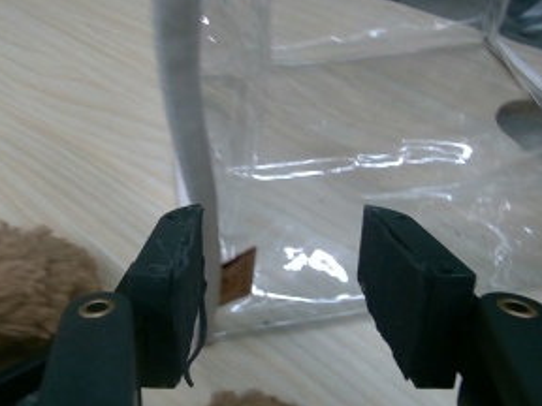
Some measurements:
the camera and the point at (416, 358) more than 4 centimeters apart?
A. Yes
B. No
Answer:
A. Yes
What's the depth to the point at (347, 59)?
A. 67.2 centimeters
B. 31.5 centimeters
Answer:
B. 31.5 centimeters
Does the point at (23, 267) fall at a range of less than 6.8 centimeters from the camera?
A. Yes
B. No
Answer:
B. No
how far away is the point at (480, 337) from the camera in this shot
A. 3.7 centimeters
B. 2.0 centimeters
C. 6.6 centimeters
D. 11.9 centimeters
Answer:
C. 6.6 centimeters
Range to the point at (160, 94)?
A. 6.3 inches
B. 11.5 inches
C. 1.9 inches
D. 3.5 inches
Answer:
B. 11.5 inches
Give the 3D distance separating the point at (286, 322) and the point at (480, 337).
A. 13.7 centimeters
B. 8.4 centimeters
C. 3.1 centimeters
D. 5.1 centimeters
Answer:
A. 13.7 centimeters
